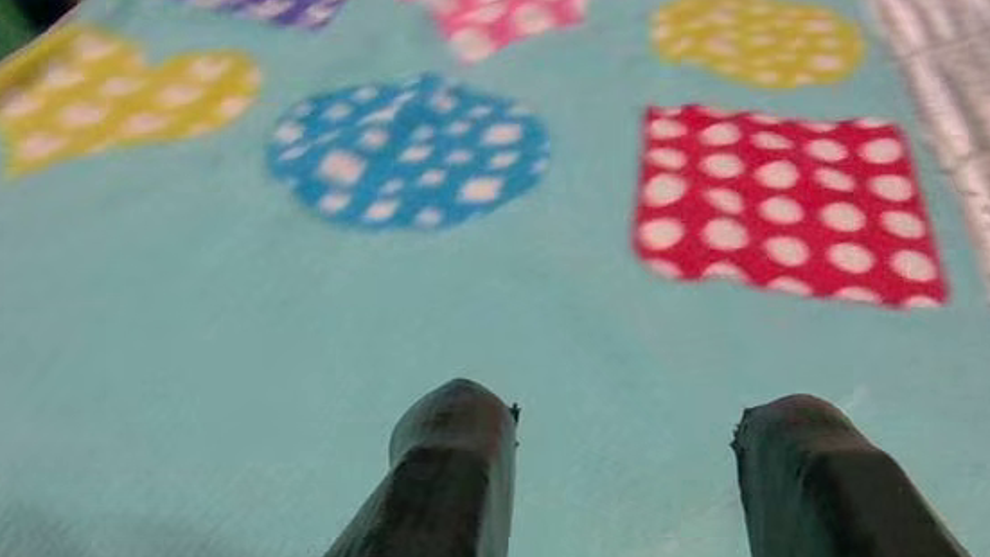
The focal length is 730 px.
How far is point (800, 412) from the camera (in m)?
0.092
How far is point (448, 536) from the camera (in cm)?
6.4
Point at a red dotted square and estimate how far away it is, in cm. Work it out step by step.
Location: (775, 203)
Edges: (640, 190), (928, 217)
Size in the image = sqrt((928 - 640)^2 + (217 - 190)^2) = 289 px
True size: about 13.6 cm
Distance from the camera = focal length * true size / size in the image = 730 * 13.6 / 289 = 34.4 cm
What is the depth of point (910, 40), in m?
0.481
